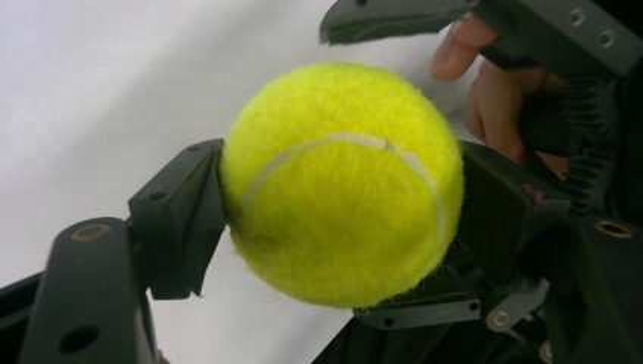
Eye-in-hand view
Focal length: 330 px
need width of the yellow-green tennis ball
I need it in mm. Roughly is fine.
65

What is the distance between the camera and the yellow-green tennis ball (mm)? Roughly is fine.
76

